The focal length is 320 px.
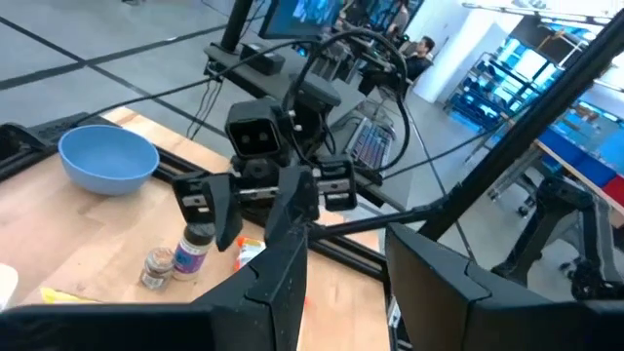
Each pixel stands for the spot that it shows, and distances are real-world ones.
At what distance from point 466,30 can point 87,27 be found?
4850 millimetres

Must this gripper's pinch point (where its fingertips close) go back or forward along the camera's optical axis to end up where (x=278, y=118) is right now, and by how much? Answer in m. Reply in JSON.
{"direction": "forward", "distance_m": 0.197}

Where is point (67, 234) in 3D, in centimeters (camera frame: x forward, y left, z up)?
(47.7, 37.6, -8.5)

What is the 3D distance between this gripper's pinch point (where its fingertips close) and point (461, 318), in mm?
53

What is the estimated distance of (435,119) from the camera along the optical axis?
5134mm

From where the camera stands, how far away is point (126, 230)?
1.733ft

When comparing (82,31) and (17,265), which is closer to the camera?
(17,265)

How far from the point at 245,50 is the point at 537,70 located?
5.23m

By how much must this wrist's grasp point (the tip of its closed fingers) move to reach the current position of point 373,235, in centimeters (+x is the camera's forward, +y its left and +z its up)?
(76.0, -15.3, -13.7)

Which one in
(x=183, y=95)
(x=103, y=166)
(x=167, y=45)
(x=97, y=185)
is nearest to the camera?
(x=97, y=185)

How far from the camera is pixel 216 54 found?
1.00m

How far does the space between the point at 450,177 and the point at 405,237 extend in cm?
433.1

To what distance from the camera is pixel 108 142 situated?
1.960 feet

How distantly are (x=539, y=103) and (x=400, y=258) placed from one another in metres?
0.57

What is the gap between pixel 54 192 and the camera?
0.52 m

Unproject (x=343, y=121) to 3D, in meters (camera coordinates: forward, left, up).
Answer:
(1.249, -0.115, 0.226)

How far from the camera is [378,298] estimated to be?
698mm

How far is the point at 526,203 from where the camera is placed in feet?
14.91

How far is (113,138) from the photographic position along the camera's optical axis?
0.60 meters

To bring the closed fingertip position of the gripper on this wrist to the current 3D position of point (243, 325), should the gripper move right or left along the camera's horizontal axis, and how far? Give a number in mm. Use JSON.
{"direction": "left", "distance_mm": 20}

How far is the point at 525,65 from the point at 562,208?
202.34 inches

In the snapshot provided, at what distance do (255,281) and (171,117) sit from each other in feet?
8.53

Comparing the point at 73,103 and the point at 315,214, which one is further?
the point at 73,103

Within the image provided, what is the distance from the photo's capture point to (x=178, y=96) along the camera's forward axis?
2.69 m

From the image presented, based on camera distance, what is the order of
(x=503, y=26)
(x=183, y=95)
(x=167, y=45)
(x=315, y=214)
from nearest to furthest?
(x=315, y=214) → (x=183, y=95) → (x=167, y=45) → (x=503, y=26)

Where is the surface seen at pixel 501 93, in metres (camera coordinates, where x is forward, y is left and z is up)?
(4.893, -2.922, 1.337)

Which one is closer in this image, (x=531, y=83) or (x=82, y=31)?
(x=82, y=31)
